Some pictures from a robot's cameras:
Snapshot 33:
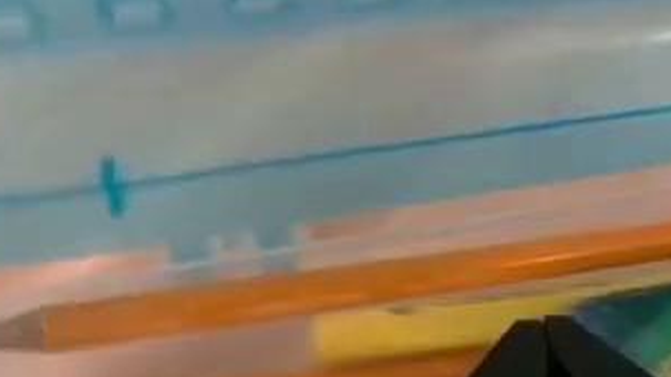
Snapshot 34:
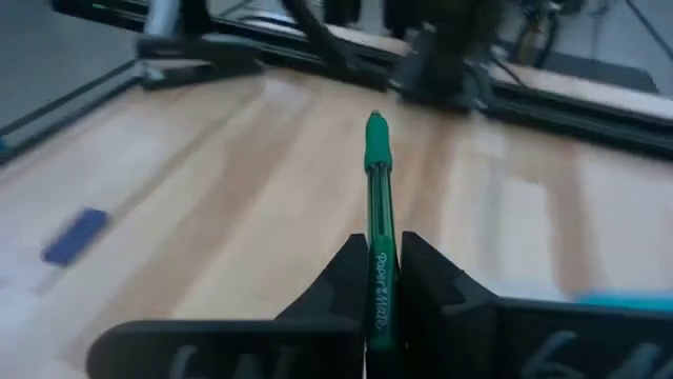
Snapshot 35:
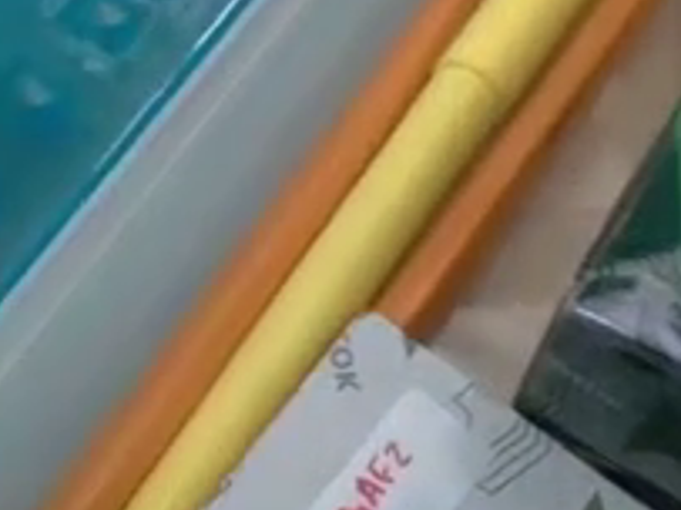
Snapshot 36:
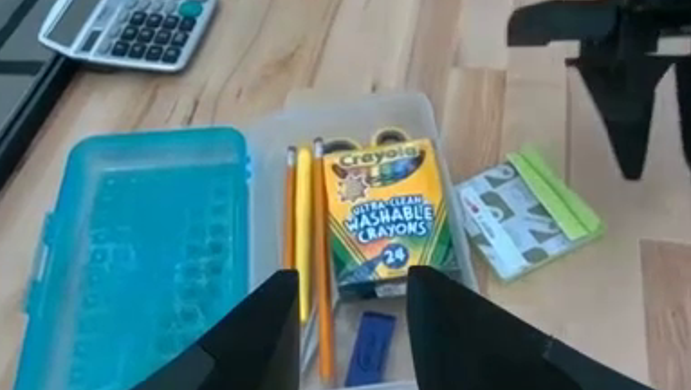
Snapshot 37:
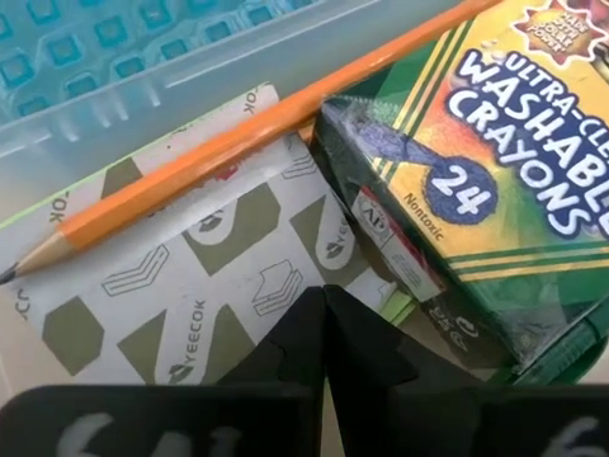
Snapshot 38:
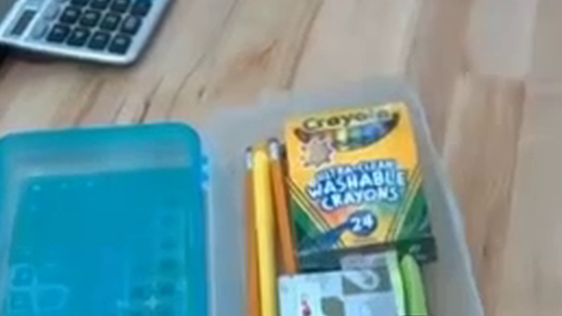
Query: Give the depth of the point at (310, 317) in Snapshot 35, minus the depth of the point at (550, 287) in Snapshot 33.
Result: -2.2 cm.
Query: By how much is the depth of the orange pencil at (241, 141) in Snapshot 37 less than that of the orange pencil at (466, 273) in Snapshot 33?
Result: 4.4 cm.
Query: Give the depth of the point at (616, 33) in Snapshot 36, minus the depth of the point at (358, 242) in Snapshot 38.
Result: -5.4 cm.
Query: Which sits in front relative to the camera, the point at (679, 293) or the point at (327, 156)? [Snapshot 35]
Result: The point at (679, 293).
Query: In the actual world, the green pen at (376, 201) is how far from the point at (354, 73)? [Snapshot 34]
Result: 38.8 cm.
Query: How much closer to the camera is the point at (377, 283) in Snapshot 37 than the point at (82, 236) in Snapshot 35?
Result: 2.7 cm.
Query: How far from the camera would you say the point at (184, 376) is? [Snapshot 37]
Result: 10.4 cm.
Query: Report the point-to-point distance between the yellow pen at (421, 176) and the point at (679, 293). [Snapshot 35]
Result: 4.9 cm.
